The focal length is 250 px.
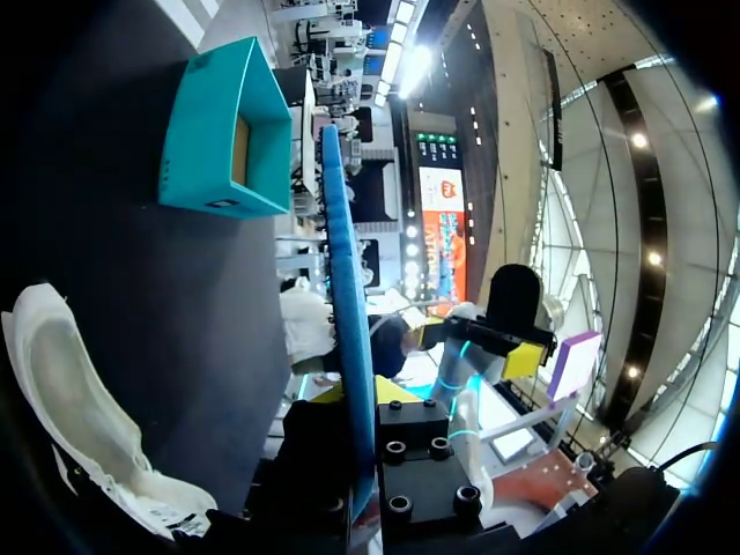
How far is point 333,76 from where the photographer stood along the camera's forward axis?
410.1 cm

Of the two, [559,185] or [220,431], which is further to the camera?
[559,185]

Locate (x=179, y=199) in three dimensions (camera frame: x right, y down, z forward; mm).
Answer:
(-281, -125, 271)

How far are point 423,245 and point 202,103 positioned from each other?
6.60m

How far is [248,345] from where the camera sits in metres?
0.60

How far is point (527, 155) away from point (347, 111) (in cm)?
506.1

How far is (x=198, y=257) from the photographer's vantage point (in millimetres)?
385

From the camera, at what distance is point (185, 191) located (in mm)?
256

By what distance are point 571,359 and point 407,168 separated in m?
6.25

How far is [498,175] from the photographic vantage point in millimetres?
4896

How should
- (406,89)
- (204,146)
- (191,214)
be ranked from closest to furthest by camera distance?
1. (204,146)
2. (191,214)
3. (406,89)

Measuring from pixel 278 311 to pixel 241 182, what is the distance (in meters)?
0.52

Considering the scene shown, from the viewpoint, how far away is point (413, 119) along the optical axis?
5996mm

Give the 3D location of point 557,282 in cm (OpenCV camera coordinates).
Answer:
(393.5, -1.1, 394.7)

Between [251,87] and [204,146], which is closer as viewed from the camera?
[204,146]

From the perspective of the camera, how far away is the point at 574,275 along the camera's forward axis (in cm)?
355.3

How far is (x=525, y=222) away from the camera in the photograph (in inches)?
179.09

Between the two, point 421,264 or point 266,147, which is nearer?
point 266,147

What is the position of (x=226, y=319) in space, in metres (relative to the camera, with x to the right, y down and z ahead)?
(-0.324, 0.083, 0.489)

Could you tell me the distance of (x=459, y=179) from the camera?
6.30m

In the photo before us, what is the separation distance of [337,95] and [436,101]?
3191mm

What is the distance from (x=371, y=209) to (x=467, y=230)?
2.77 metres

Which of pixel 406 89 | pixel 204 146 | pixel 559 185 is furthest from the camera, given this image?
pixel 406 89
